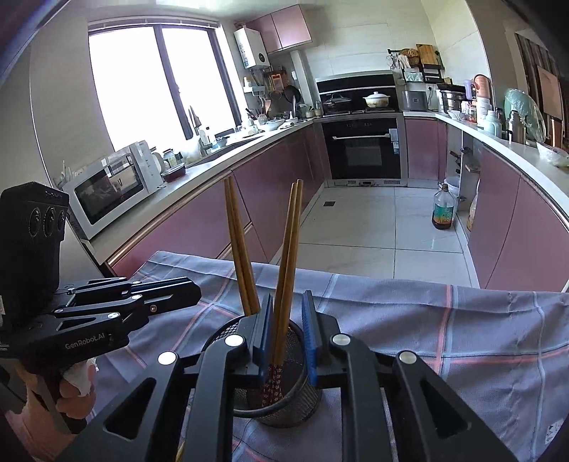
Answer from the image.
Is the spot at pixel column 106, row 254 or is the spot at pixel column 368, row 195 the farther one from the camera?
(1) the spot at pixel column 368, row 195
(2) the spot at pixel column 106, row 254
(1)
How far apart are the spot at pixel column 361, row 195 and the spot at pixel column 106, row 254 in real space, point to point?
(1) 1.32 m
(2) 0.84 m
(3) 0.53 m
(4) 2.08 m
(4)
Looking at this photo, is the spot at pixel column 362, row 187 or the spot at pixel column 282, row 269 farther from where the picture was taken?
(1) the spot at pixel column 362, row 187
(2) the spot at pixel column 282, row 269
(1)
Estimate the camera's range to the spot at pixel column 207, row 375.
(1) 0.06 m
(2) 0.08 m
(1)
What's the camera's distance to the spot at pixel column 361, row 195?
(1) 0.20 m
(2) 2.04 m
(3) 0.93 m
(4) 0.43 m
(2)
